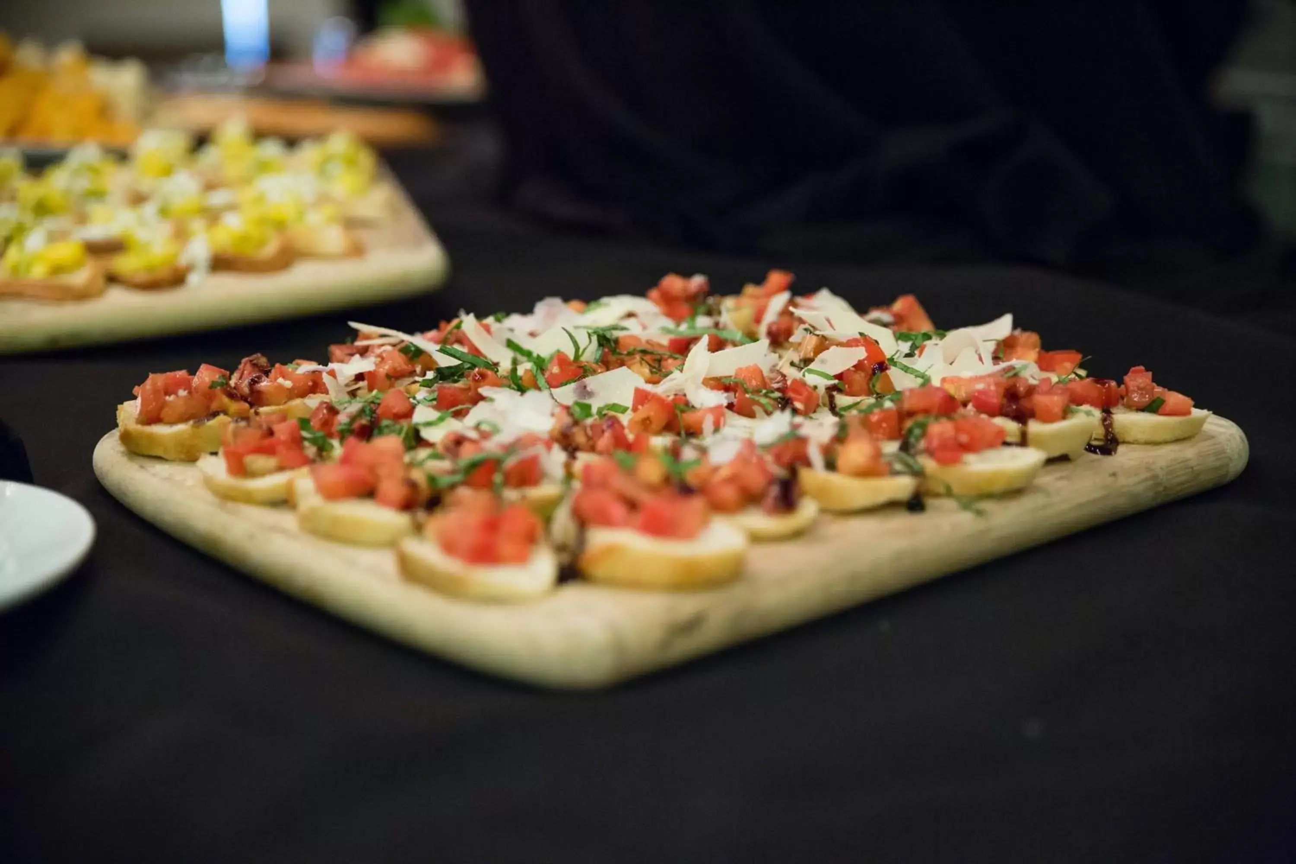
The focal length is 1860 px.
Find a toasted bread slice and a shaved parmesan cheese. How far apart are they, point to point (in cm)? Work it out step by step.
Toasted bread slice: pixel (664, 558), depth ≈ 66.0 cm
Shaved parmesan cheese: pixel (407, 338), depth ≈ 86.0 cm
Offset in the image plane ≈ 14.6 cm
Depth offset = 86.0 - 66.0 = 20.0 cm
Straight-line distance = sqrt(offset in the image plane^2 + depth offset^2) = sqrt(14.6^2 + 20.0^2) = 24.8 cm
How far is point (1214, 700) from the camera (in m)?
0.667
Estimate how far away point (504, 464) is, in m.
0.710
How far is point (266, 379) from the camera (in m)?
0.824
